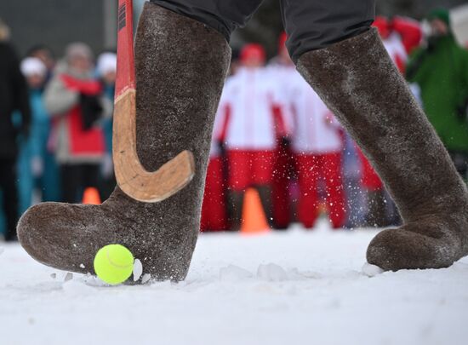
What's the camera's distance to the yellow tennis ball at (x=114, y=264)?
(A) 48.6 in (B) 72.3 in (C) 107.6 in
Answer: (B)
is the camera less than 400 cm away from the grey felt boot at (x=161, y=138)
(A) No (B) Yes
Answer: (B)
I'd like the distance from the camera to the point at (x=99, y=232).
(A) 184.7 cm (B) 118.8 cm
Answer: (A)
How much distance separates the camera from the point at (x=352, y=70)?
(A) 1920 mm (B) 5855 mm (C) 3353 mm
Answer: (A)
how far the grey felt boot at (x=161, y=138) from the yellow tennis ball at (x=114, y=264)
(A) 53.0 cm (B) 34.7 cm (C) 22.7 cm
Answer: (C)
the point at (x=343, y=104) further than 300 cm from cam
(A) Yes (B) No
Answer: (B)
